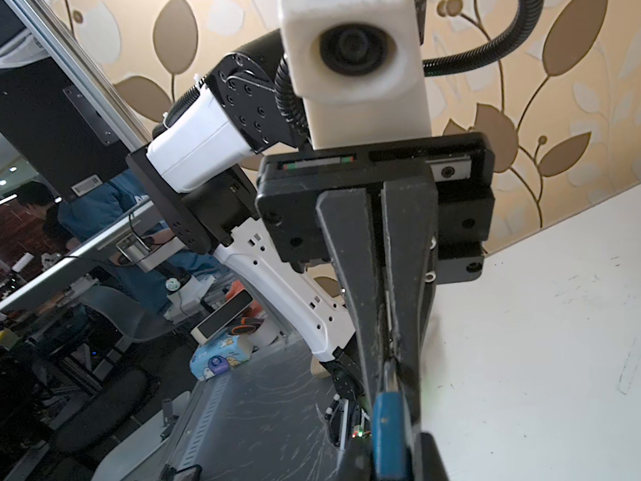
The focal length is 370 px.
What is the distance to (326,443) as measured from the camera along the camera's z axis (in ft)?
1.91

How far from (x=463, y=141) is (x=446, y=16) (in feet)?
1.82

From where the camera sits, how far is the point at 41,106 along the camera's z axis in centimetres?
82.1

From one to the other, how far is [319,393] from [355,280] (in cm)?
60.9

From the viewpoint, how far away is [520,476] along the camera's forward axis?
0.37 meters

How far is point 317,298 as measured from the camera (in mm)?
492

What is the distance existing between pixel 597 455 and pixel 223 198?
493 mm

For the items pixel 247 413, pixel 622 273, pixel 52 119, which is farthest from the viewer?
pixel 52 119

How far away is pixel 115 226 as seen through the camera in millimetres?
882

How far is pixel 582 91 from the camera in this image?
1.945ft

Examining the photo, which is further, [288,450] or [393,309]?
[288,450]

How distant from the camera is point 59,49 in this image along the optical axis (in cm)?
70.9

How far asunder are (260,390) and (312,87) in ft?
2.57

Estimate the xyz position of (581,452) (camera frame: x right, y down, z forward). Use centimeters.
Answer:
(28.0, 21.5, 34.5)

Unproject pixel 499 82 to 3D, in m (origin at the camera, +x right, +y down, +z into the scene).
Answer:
(0.323, -0.268, 0.614)

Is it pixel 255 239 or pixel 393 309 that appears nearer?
pixel 393 309

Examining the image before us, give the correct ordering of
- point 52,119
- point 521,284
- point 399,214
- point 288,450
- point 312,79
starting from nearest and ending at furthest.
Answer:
point 312,79 < point 399,214 < point 521,284 < point 288,450 < point 52,119

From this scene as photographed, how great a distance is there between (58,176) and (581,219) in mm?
1016

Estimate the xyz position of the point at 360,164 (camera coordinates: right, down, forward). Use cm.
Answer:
(1.7, -2.9, 14.9)

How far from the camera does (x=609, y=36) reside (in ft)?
1.80

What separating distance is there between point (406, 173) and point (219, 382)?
2.969ft

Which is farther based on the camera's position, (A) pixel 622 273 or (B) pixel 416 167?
(A) pixel 622 273

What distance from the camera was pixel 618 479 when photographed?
0.31 meters
